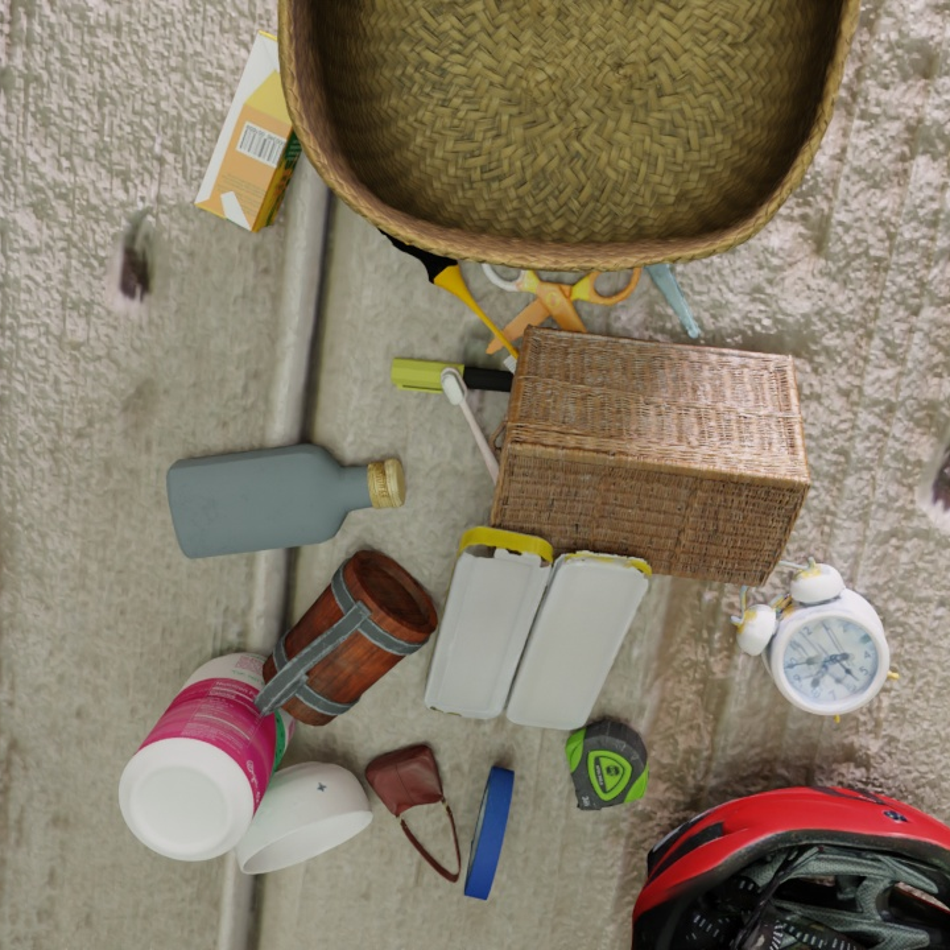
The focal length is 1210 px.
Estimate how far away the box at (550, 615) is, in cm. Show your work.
Edges: (444, 605), (623, 642)
Real size ≈ 12.6 cm
Size in pixels = √((623 − 444)² + (642 − 605)²) = 183 px
Distance = focal length × real size ÷ size in pixels = 1210 × 12.6 ÷ 183 = 83.3 cm
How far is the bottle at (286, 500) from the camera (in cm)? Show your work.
Edges: (170, 511), (406, 482)
Real size ≈ 16.8 cm
Size in pixels = √((406 − 170)² + (511 − 482)²) = 238 px
Distance = focal length × real size ÷ size in pixels = 1210 × 16.8 ÷ 238 = 85.4 cm
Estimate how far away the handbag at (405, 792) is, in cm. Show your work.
Edges: (407, 745), (450, 882)
Real size ≈ 11.1 cm
Size in pixels = √((450 − 407)² + (882 − 745)²) = 144 px
Distance = focal length × real size ÷ size in pixels = 1210 × 11.1 ÷ 144 = 93.3 cm
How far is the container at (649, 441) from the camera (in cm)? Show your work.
Edges: (500, 444), (809, 483)
Real size ≈ 20.1 cm
Size in pixels = √((809 − 500)² + (483 − 444)²) = 311 px
Distance = focal length × real size ÷ size in pixels = 1210 × 20.1 ÷ 311 = 78.2 cm
